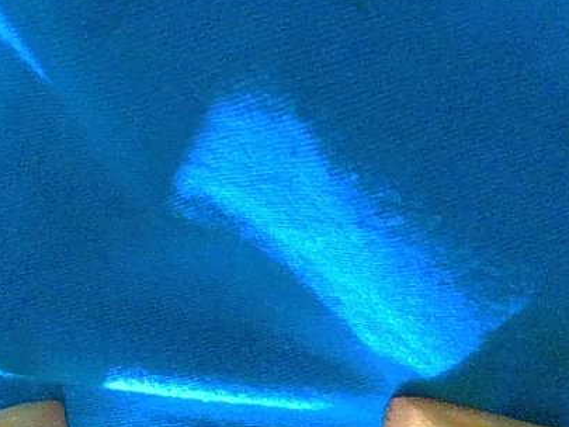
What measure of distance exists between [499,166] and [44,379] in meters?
0.077

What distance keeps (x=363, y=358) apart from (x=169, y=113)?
0.046 meters

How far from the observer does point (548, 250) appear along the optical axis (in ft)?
0.254

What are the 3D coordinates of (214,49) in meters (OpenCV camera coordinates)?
(-0.009, -0.020, 0.067)

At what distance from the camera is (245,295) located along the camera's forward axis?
0.081 meters

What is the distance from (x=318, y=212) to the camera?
7.6 centimetres

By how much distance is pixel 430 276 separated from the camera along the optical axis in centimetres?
7.9

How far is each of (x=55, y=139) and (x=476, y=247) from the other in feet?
0.196

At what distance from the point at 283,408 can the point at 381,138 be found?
1.81 inches

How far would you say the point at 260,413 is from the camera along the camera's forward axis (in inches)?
3.52

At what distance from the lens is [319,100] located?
70 millimetres

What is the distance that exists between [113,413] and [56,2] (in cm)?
6.5

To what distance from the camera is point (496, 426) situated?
0.264 ft

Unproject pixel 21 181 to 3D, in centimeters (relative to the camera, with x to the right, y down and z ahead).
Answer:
(-3.8, -0.5, 7.5)

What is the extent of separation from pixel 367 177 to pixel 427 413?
0.124 feet

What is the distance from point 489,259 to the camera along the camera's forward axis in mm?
78

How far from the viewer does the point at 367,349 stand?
84 millimetres

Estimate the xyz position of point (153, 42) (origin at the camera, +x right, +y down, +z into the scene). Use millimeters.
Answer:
(-16, -21, 67)
